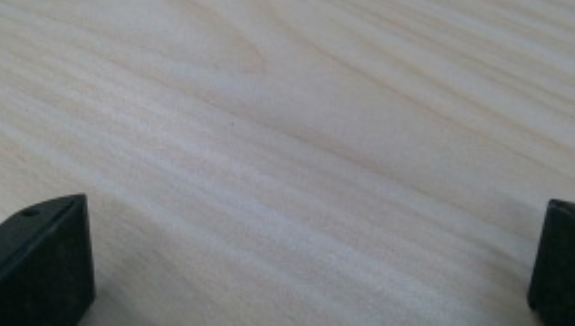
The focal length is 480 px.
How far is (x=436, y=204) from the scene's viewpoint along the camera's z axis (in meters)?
0.111

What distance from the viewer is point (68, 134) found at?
116 mm

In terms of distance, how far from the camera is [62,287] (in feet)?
0.235

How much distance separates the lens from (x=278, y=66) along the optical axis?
129 millimetres

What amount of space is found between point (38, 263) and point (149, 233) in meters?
0.040

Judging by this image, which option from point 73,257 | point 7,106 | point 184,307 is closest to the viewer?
point 73,257

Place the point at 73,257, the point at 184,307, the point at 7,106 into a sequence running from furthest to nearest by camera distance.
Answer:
the point at 7,106
the point at 184,307
the point at 73,257

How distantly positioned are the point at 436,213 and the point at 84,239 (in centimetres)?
7.6

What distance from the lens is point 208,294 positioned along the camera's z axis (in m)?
0.099

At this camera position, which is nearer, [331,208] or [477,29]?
[331,208]

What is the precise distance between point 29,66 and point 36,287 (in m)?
0.083

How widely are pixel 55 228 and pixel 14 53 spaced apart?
81 mm

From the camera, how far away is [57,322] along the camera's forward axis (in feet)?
0.231

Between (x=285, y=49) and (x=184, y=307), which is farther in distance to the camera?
(x=285, y=49)

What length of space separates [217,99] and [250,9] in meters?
0.033

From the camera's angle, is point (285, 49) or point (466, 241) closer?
point (466, 241)

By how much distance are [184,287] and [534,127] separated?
9.4 centimetres

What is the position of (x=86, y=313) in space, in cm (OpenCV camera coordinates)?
(-4.2, 3.1, 9.5)

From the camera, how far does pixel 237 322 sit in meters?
0.096

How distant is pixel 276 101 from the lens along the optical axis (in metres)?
0.124

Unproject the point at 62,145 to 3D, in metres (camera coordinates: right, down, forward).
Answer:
(-0.056, -0.004, 0.115)

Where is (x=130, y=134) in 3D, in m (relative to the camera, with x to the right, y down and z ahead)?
(-0.039, -0.007, 0.117)

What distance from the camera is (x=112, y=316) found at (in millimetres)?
96
